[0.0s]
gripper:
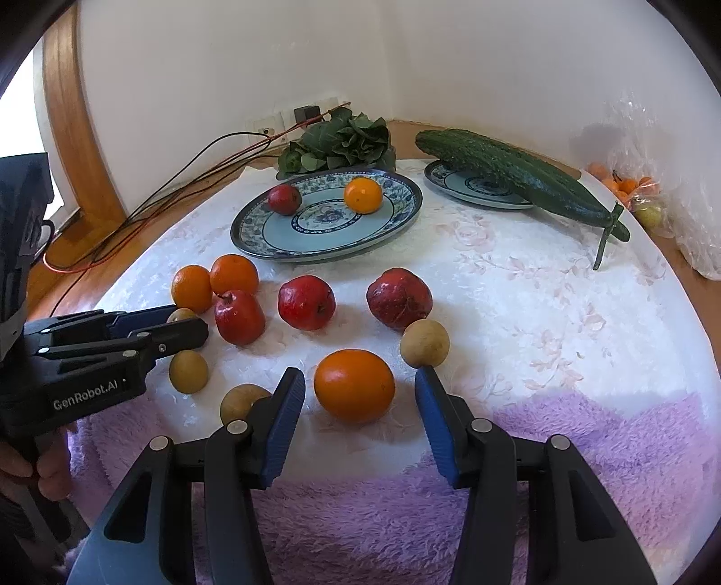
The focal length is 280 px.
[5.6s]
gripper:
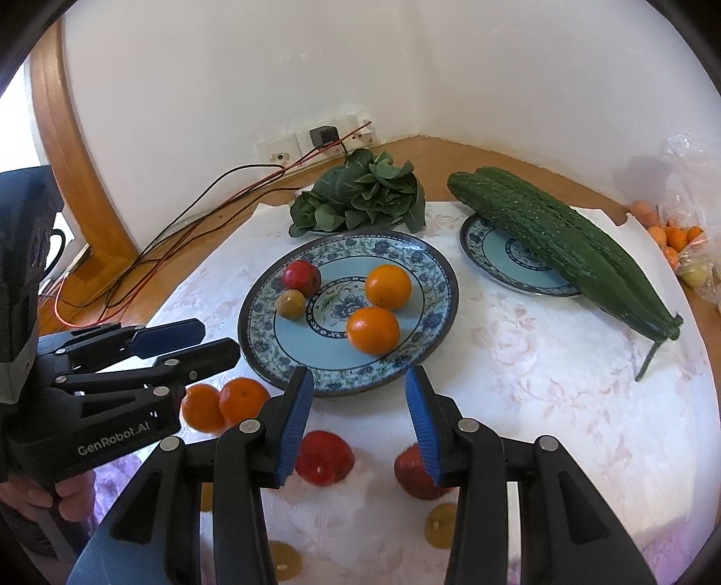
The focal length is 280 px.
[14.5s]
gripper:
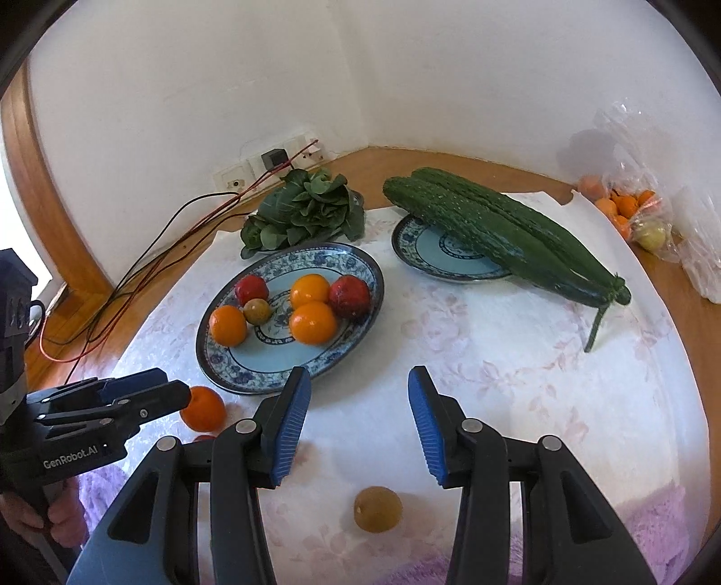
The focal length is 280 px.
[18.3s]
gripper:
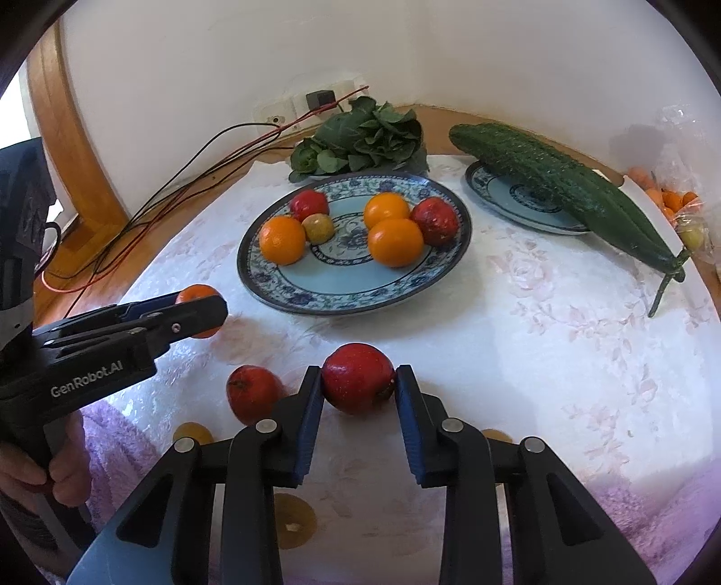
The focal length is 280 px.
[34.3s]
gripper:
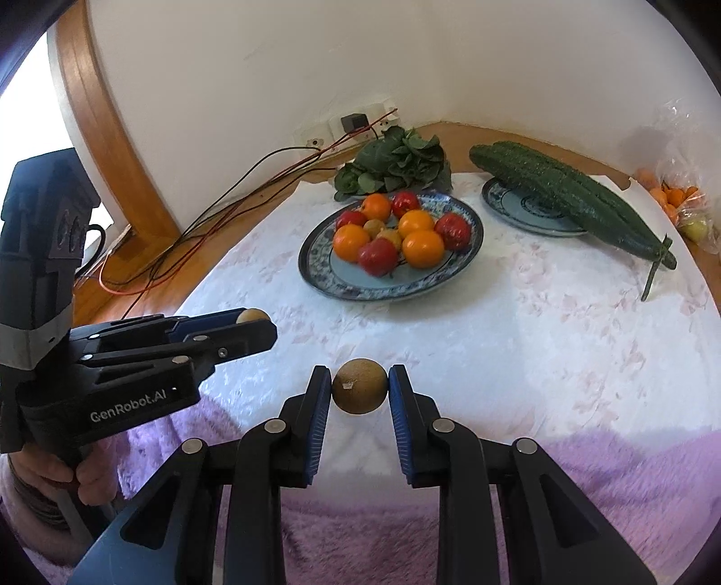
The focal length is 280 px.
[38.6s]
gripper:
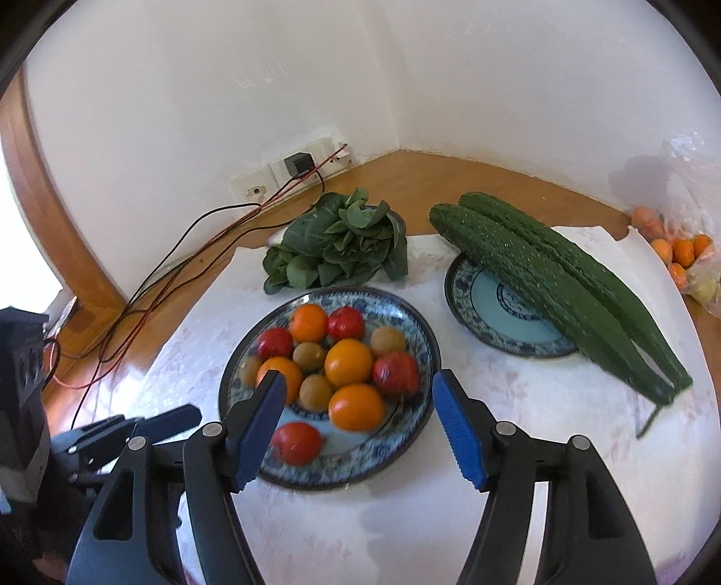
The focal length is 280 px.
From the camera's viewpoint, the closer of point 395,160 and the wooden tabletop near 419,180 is the wooden tabletop near 419,180.
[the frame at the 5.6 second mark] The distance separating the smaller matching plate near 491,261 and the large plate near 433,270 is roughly 5.9cm.
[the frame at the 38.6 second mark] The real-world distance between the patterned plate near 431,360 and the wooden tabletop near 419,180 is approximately 38.3cm.
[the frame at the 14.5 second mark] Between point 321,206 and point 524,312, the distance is 23.0cm.
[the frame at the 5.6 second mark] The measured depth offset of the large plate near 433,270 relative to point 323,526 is 10.8cm.
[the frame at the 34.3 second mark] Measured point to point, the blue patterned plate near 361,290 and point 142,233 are 58.0cm apart.
